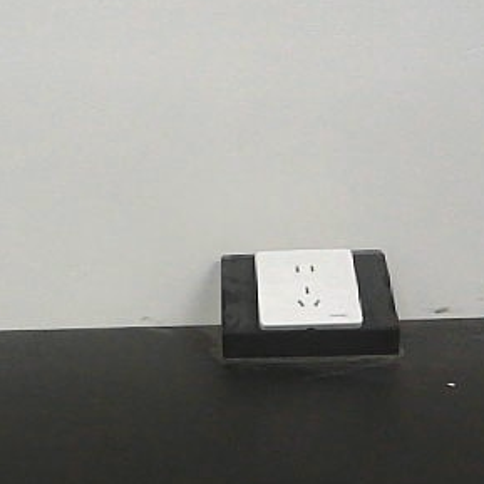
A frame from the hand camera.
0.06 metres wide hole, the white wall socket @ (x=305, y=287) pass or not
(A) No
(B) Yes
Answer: (A)
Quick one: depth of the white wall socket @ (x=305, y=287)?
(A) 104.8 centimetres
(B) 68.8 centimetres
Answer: (B)
